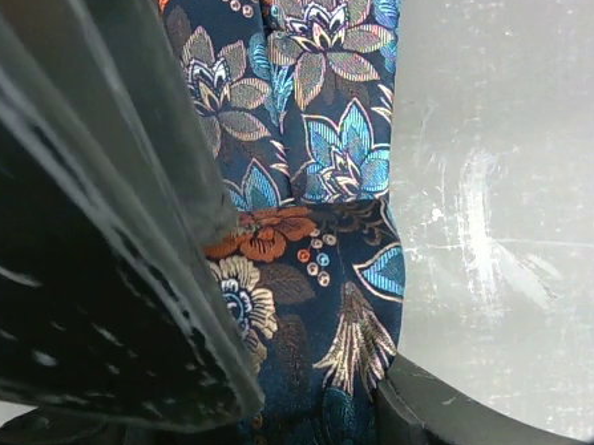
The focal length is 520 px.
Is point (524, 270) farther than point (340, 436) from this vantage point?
Yes

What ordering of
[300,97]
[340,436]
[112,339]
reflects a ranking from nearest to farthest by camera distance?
[112,339] → [340,436] → [300,97]

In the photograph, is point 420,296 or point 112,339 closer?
point 112,339

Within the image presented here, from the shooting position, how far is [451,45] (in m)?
0.143

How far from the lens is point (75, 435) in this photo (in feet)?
0.202

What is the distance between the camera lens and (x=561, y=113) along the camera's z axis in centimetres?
14.5

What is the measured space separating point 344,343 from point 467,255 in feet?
0.229

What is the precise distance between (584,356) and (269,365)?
108mm

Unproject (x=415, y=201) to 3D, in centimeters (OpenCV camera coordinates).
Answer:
(3.3, -0.6, 14.7)

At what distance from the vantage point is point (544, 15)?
0.143 meters

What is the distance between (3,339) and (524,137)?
136 millimetres

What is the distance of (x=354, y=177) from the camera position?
0.125 m

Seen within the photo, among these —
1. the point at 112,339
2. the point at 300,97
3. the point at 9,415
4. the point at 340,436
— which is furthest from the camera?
the point at 9,415

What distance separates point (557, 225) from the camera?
147mm

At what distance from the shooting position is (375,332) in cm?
9.5

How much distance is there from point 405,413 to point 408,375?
19 mm

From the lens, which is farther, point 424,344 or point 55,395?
point 424,344

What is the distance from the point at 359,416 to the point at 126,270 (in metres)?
0.057

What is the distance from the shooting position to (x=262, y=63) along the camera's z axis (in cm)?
13.3

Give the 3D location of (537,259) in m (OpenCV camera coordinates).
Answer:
(0.067, 0.011, 0.148)

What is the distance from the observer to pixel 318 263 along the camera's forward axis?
0.096 m

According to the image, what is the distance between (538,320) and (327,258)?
0.086 metres

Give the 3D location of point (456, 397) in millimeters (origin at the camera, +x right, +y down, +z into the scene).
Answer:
(27, 30, 87)
